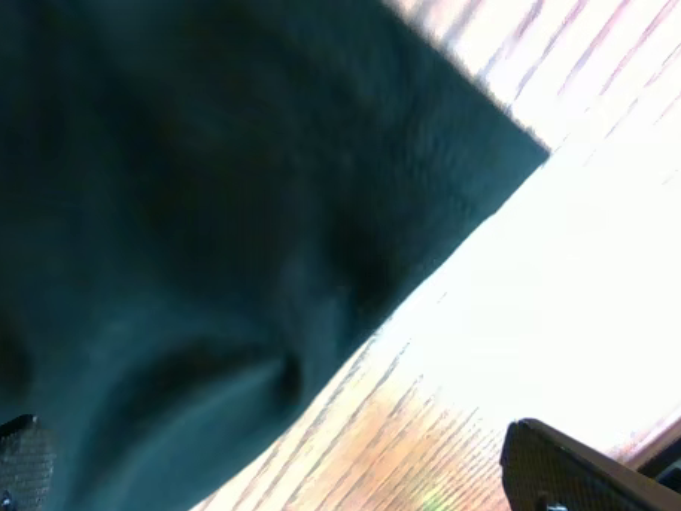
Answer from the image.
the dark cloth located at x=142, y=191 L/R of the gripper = Left
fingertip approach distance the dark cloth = 36 millimetres
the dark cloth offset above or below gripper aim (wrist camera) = Up: 41 millimetres
